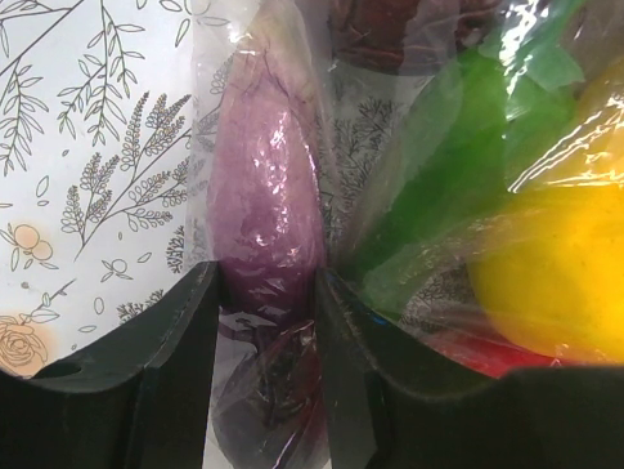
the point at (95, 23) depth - 154 mm
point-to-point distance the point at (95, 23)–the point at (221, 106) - 57 mm
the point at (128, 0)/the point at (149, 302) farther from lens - the point at (149, 302)
